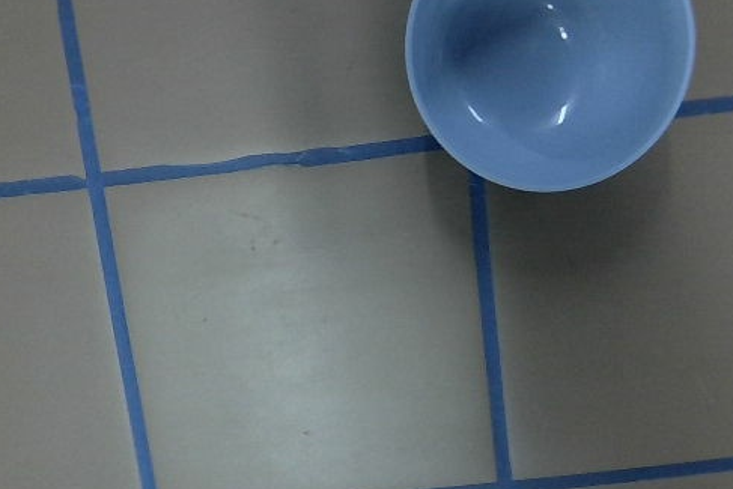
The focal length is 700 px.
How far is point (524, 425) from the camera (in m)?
0.47
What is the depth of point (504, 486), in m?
0.47
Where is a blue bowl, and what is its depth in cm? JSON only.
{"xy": [551, 36], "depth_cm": 41.7}
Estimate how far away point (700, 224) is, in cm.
44.6
